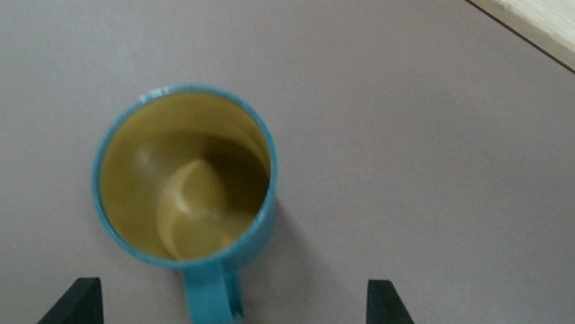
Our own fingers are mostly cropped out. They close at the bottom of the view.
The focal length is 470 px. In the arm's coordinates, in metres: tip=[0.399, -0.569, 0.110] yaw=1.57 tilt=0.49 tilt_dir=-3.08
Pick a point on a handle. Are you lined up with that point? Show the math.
Handle: pixel (213, 286)
Where the gripper would land: (254, 317)
Gap right in the picture ≈ -0.013 m
Gap up in the picture ≈ 0.011 m
Picture right, in the arm's axes = (cos(yaw), sin(yaw)) = (cos(1.57), sin(1.57)) = (0.001, 1.000)
Picture up, in the arm's axes = (-sin(yaw), cos(yaw)) = (-1.000, 0.001)
Move = gap right × picture right + gap up × picture up = -0.013 × (0.001, 1.000) + 0.011 × (-1.000, 0.001) = (-0.011, -0.013) m
New position = tip + move = (0.399, -0.569) + (-0.011, -0.013) = (0.388, -0.582) m
Distance to move = √((-0.011)² + (-0.013)²) = 0.017 m
Lined up (within 0.02 m)? 0.017 < 0.02, so yes
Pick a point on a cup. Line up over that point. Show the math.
Cup: pixel (184, 164)
Where the gripper would land: (254, 317)
Gap right in the picture ≈ -0.043 m
Gap up in the picture ≈ 0.092 m
Picture right, in the arm's axes = (cos(yaw), sin(yaw)) = (cos(1.57), sin(1.57)) = (0.001, 1.000)
Picture up, in the arm's axes = (-sin(yaw), cos(yaw)) = (-1.000, 0.001)
Move = gap right × picture right + gap up × picture up = -0.043 × (0.001, 1.000) + 0.092 × (-1.000, 0.001) = (-0.092, -0.043) m
New position = tip + move = (0.399, -0.569) + (-0.092, -0.043) = (0.307, -0.612) m
Distance to move = √((-0.092)² + (-0.043)²) = 0.102 m
Lined up already (within 0.02 m)? 0.102 ≥ 0.02, so no
